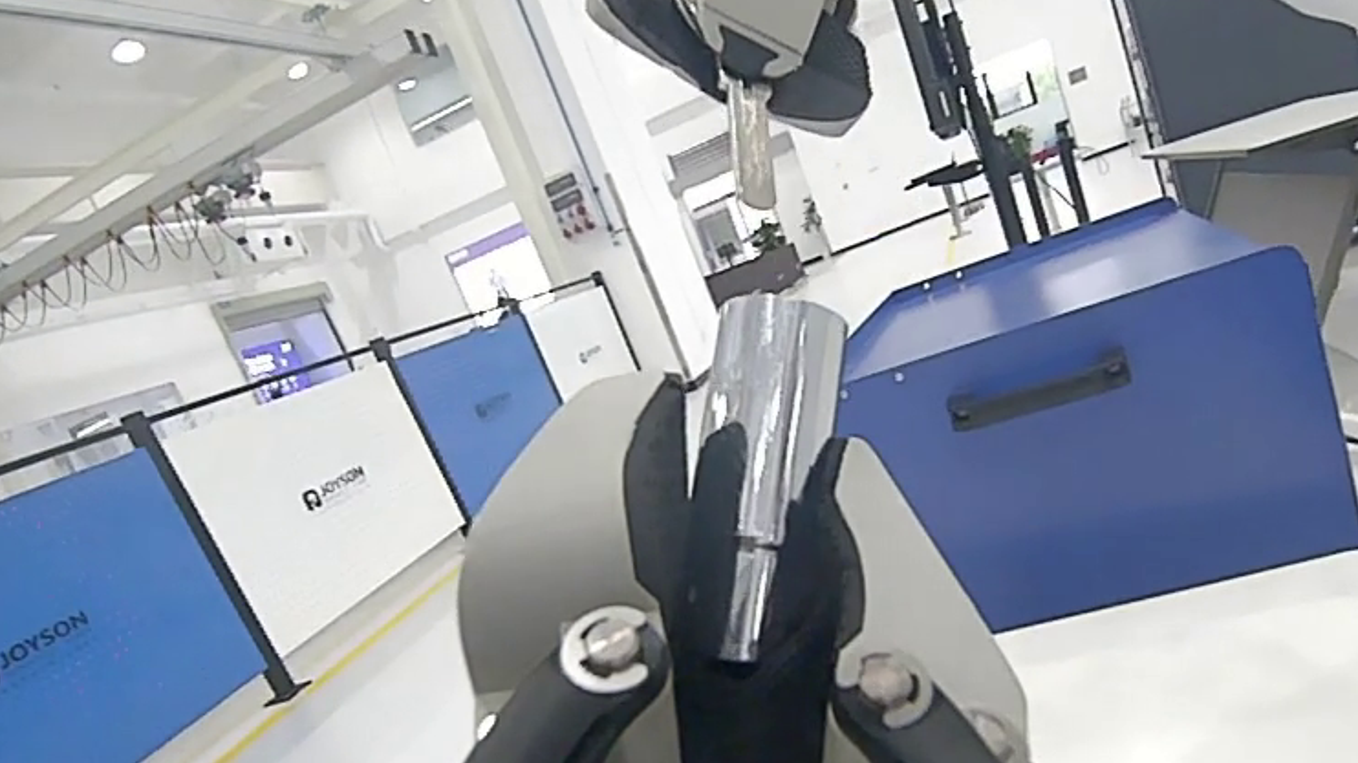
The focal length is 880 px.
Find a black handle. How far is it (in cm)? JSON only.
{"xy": [976, 410], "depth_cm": 70.0}
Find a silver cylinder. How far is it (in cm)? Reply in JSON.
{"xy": [780, 350], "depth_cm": 12.4}
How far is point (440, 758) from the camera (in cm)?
233.3
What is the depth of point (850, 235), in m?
7.452
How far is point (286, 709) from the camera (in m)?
3.207
